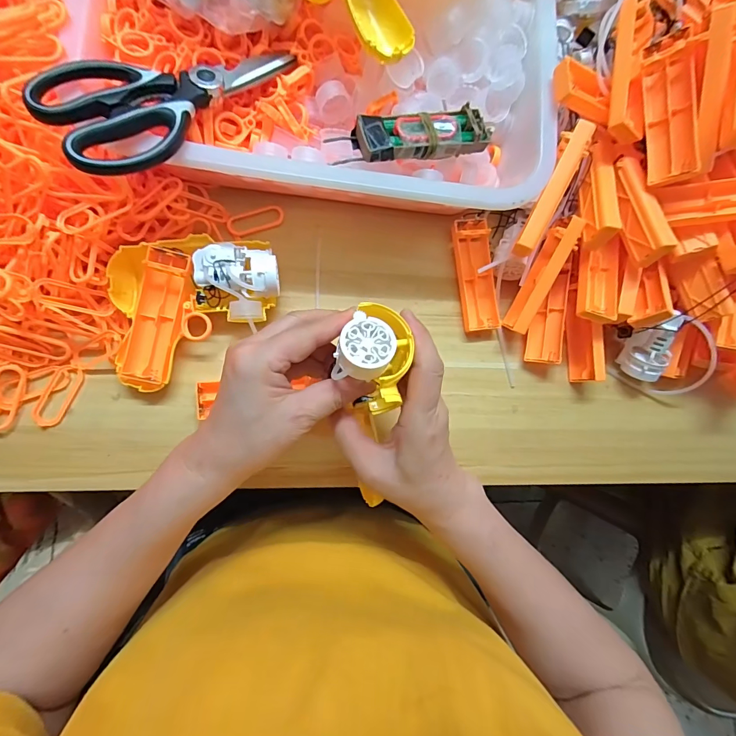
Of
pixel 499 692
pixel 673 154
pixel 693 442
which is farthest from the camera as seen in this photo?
pixel 693 442

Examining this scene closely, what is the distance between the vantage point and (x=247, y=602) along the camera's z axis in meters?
0.25

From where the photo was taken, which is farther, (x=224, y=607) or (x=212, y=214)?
(x=212, y=214)

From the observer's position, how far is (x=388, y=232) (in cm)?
38.1

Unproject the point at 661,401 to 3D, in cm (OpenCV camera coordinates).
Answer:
(30.8, 3.5, 40.0)

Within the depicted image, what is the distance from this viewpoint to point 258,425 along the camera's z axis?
229mm

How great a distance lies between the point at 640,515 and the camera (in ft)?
2.26

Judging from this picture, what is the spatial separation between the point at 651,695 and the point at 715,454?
262 millimetres

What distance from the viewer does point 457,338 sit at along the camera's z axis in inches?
14.87

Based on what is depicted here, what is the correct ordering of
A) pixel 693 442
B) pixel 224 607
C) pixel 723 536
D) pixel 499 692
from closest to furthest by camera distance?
pixel 499 692
pixel 224 607
pixel 693 442
pixel 723 536

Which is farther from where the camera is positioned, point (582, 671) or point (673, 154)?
point (673, 154)

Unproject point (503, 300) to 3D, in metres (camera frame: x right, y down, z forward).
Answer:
(0.137, -0.069, 0.386)

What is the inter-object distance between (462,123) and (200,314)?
26.7cm

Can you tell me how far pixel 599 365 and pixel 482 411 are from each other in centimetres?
11.7

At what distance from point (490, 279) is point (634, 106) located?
6.93 inches

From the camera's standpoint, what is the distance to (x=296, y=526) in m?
0.37

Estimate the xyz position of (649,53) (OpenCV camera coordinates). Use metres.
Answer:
(0.227, -0.254, 0.308)

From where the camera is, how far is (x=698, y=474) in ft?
1.33

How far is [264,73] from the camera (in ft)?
0.99

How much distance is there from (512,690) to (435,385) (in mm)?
181

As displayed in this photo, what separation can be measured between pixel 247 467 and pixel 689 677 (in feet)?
2.81

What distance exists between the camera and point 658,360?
37.1cm

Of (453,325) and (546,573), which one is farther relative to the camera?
(453,325)
